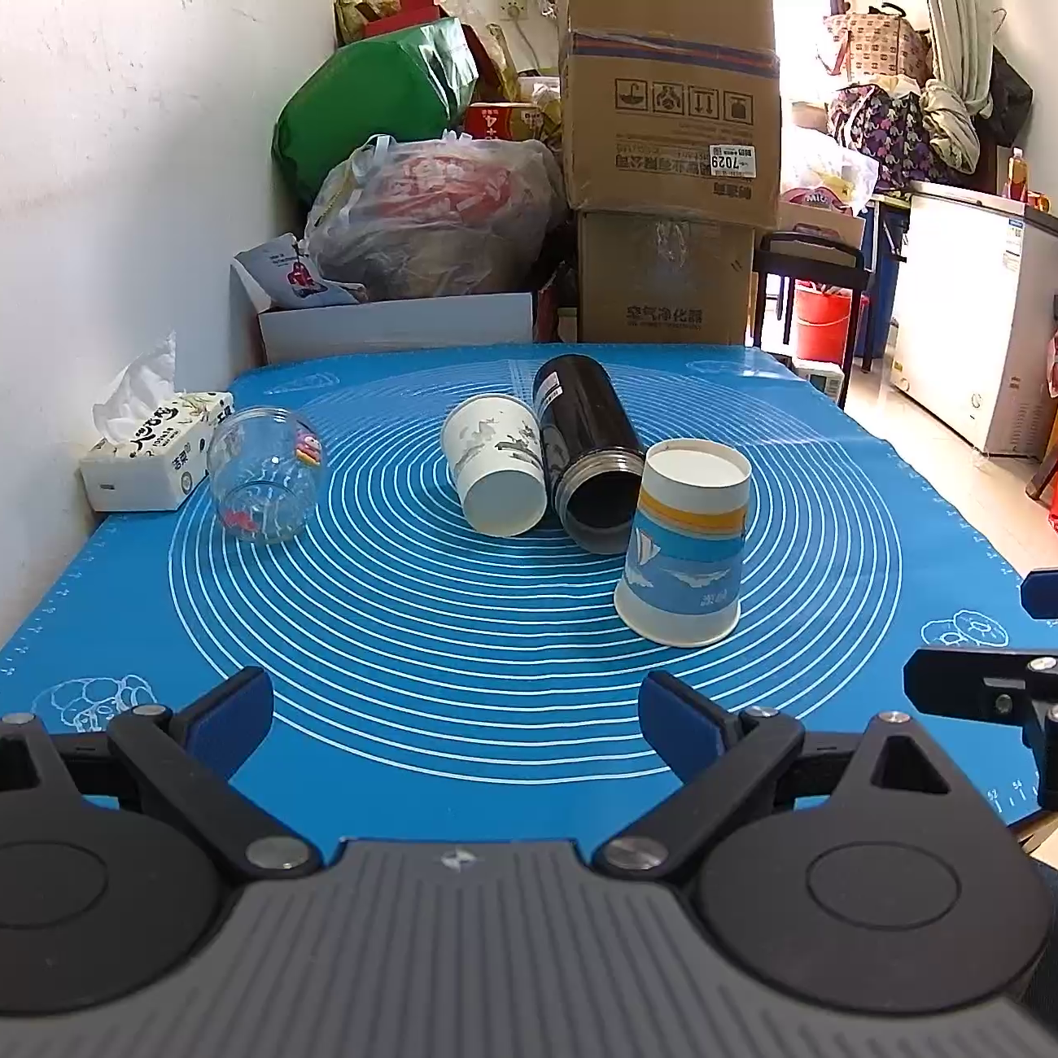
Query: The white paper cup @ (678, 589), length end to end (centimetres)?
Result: 10.0
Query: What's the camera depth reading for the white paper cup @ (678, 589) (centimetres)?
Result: 26.8
